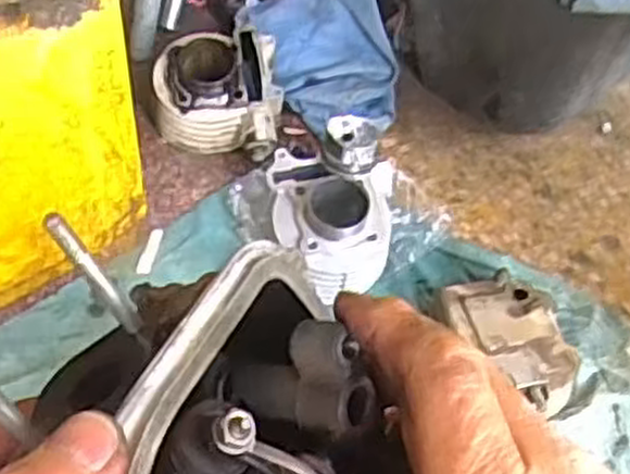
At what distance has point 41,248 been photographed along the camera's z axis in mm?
719

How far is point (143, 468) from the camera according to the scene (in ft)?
0.68

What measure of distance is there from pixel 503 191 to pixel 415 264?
145 millimetres

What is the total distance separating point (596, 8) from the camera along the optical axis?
2.615 feet

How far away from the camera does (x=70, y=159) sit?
0.69 meters

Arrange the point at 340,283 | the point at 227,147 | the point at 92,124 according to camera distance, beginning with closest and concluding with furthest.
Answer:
the point at 92,124
the point at 340,283
the point at 227,147

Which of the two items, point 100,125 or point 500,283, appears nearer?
point 100,125

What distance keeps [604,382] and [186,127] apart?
461 mm

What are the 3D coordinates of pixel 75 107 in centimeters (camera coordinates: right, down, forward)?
(-18.3, -9.9, 65.6)

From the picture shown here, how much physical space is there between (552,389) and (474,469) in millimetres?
543

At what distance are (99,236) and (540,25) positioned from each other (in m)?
0.45

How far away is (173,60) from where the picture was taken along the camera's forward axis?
868mm

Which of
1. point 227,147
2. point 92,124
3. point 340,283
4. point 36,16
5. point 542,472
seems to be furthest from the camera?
point 227,147

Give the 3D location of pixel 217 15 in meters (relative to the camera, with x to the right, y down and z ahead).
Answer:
(-0.115, -0.261, 1.024)

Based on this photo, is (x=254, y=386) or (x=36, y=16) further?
(x=36, y=16)

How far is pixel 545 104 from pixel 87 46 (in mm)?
495

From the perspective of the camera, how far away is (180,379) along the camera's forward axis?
217 millimetres

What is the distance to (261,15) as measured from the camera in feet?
3.21

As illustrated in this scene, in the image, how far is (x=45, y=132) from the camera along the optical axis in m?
0.65

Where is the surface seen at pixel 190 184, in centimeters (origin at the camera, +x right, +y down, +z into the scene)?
(-12.6, -5.3, 86.4)

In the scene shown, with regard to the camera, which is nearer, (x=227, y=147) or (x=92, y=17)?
(x=92, y=17)

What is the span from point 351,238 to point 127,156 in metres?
0.21

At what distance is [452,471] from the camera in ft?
0.62
